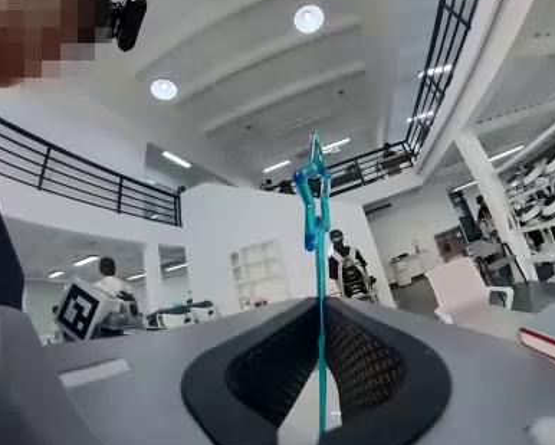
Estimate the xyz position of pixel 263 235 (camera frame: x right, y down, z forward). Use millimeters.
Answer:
(-257, 243, 4138)

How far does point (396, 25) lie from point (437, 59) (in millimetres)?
1542

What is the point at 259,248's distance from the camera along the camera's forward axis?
4072 mm

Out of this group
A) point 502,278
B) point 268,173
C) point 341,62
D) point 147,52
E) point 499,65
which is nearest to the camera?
point 499,65

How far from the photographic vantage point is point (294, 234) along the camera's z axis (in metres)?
3.944

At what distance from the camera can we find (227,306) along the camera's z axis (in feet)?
13.594

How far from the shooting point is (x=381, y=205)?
219.17 inches

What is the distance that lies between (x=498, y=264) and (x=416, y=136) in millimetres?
4056

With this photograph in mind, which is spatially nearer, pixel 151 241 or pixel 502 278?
pixel 502 278

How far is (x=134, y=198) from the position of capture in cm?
422.2

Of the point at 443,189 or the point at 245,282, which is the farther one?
the point at 443,189

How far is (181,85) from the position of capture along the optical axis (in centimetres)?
486.7

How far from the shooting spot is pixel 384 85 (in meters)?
4.503

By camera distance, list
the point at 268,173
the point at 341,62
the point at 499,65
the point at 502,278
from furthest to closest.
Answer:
the point at 268,173 > the point at 341,62 > the point at 502,278 > the point at 499,65

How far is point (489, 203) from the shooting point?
207.8 centimetres

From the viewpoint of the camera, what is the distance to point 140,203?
4.433m

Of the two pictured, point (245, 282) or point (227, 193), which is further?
point (227, 193)

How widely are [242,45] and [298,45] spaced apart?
1.331 m

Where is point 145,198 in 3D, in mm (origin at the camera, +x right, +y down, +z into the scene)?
(-2936, -472, 4642)

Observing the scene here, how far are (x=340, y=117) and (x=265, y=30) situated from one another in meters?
3.913

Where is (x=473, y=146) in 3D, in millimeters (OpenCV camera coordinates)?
(2680, -1003, 2119)

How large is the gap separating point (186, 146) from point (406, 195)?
21.211 feet

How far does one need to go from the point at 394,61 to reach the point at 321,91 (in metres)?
2.451
